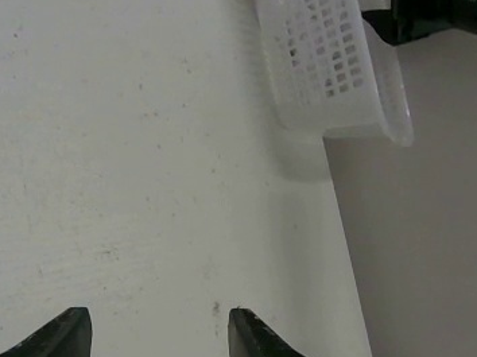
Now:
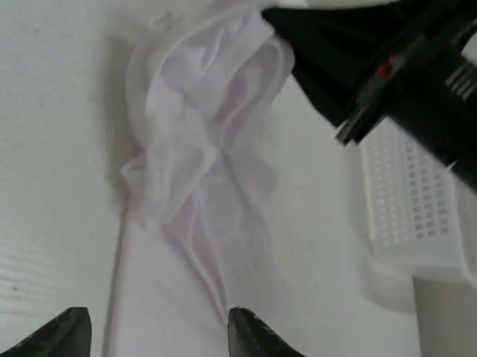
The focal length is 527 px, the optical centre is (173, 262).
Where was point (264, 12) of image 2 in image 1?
moved
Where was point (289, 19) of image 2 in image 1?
out of view
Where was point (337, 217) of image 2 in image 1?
[234, 87]
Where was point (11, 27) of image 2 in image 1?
out of view
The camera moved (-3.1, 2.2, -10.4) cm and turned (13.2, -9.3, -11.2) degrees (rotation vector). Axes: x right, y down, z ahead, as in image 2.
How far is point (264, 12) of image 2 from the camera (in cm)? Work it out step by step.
Match in image 1: it moved, so can't triangulate
Depth ≈ 33.2 cm
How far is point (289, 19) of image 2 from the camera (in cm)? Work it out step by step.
Match in image 1: out of view, so can't triangulate
Depth ≈ 32.9 cm
